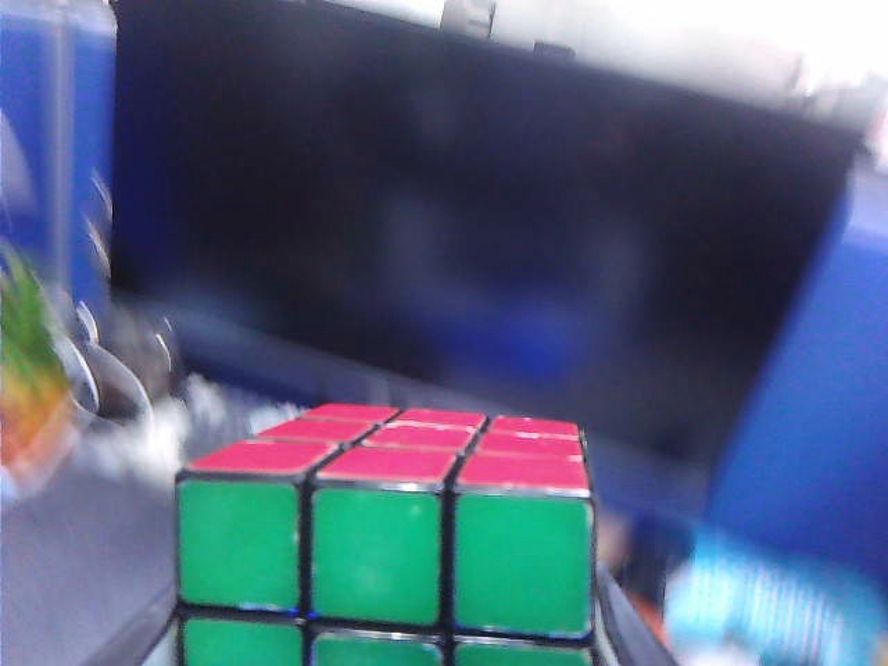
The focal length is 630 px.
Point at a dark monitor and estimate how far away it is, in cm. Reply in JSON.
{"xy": [534, 235], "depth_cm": 50.8}
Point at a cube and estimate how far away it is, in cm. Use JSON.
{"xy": [378, 502], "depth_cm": 8.2}
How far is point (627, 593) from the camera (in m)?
0.578
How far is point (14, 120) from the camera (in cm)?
68.6
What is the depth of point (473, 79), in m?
0.480
